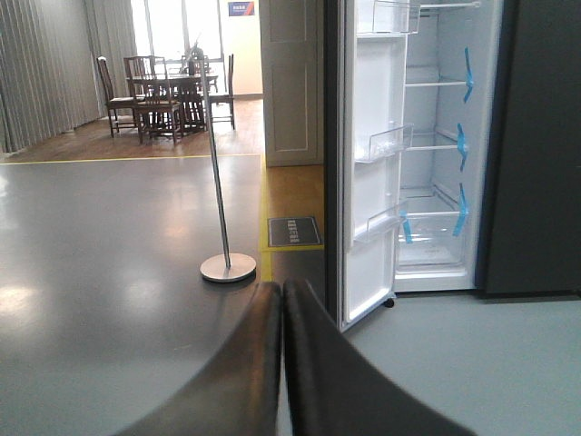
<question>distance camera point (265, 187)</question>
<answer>Around 3.50 metres</answer>
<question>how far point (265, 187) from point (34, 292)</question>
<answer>Around 1.80 metres</answer>
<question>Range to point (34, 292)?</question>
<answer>Around 2.11 metres</answer>
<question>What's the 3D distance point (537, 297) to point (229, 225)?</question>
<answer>Around 1.67 metres</answer>
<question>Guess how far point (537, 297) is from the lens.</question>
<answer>Around 1.81 metres</answer>
